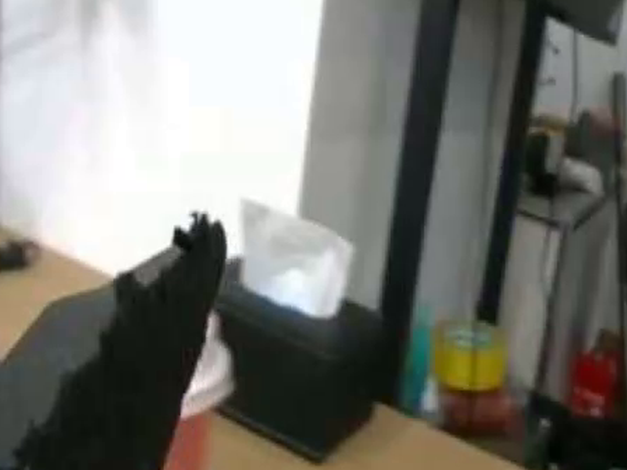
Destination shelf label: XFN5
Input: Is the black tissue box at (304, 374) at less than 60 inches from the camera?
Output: Yep.
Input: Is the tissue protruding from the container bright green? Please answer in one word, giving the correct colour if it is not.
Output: White
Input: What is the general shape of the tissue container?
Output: A rectangular box
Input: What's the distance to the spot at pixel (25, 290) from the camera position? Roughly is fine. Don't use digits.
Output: Thirty-seven inches.
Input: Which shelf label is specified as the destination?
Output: The specified destination shelf label is XFN5.
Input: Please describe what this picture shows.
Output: The picture shows a blurry indoor view of a dark tissue box with a white tissue protruding from it on a wooden-coloured surface, with a dark gripper in the foreground and assorted items in the background.
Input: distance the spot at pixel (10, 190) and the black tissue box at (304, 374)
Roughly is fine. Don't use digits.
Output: Twenty-five inches.
